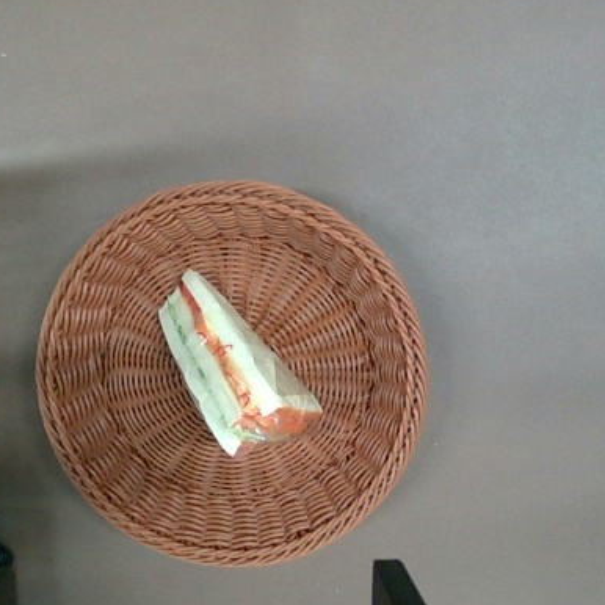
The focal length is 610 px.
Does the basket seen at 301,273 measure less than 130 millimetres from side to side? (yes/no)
No
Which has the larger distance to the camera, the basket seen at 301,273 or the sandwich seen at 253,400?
The basket
